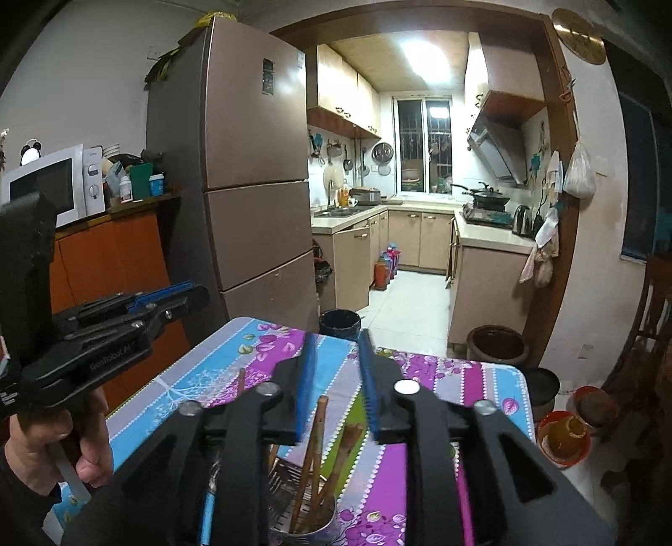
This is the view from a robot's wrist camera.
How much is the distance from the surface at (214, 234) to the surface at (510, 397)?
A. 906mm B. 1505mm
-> A
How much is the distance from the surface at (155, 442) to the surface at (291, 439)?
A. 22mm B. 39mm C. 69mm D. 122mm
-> B
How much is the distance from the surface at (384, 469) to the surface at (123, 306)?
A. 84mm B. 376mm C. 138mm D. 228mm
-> B
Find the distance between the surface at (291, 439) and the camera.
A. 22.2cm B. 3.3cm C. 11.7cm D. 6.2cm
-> D
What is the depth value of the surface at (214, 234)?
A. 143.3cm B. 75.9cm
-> B
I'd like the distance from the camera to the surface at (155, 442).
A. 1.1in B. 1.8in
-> B
